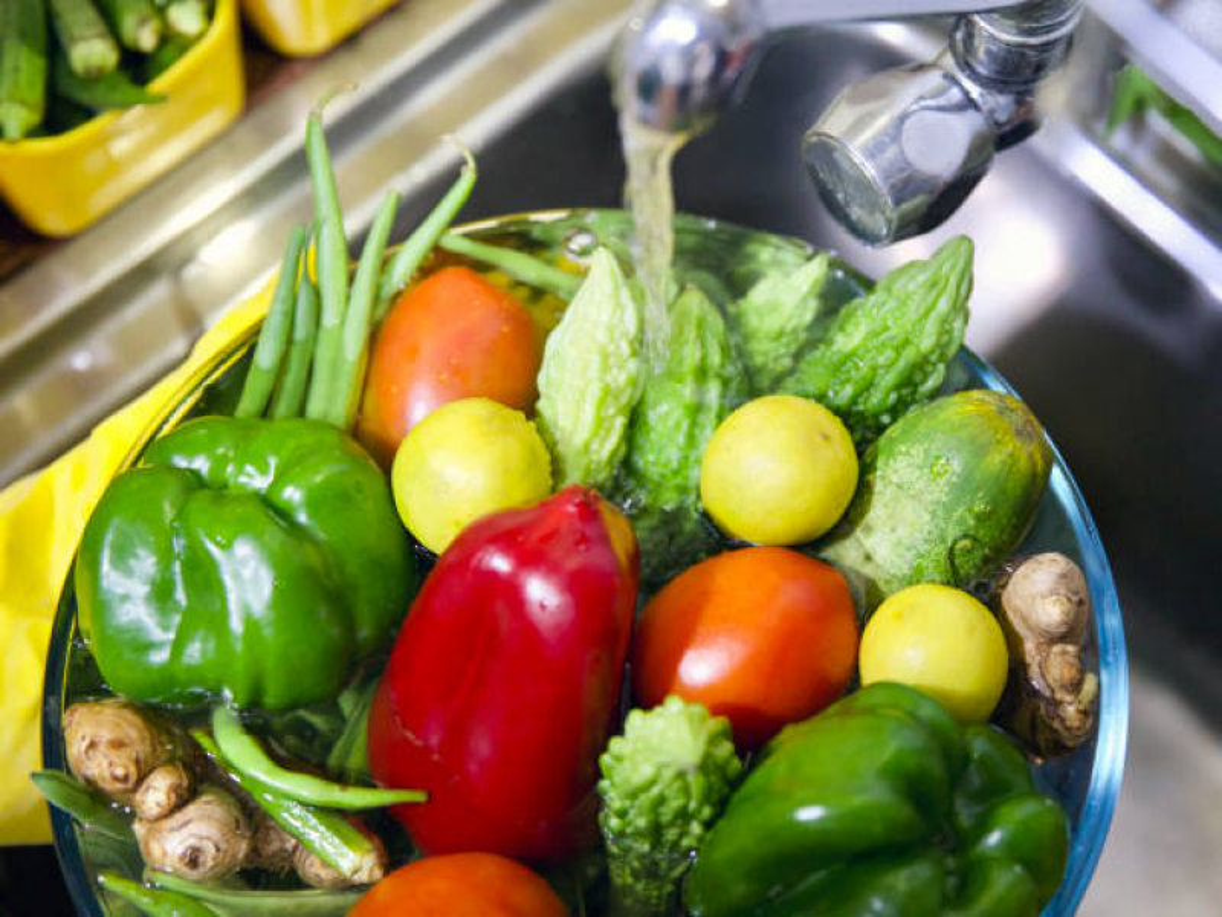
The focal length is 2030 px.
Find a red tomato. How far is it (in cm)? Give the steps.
Location: (749, 639)
Edge pixels: (633, 656), (856, 625)
Span in the image = sqrt((856 - 633)^2 + (656 - 625)^2) = 225 px
Real span ≈ 6.2 cm
Distance from the camera = focal length * real span / span in the image = 2030 * 6.2 / 225 = 55.9 cm
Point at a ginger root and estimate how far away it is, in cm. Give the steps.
Location: (1047, 653)
Edge pixels: (1040, 555), (1051, 757)
Span in the image = sqrt((1051 - 1040)^2 + (757 - 555)^2) = 202 px
Real span ≈ 5.6 cm
Distance from the camera = focal length * real span / span in the image = 2030 * 5.6 / 202 = 56.3 cm
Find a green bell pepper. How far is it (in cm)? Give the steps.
Location: (243, 564)
Edge pixels: (81, 613), (399, 521)
Span in the image = sqrt((399 - 81)^2 + (613 - 521)^2) = 331 px
Real span ≈ 9.2 cm
Distance from the camera = focal length * real span / span in the image = 2030 * 9.2 / 331 = 56.4 cm
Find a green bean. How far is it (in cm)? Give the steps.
Location: (362, 317)
Edge pixels: (341, 427), (390, 191)
Span in the image = sqrt((390 - 341)^2 + (427 - 191)^2) = 241 px
Real span ≈ 7.3 cm
Distance from the camera = focal length * real span / span in the image = 2030 * 7.3 / 241 = 61.5 cm
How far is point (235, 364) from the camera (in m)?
0.624
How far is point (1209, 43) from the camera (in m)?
0.668
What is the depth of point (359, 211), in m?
0.751
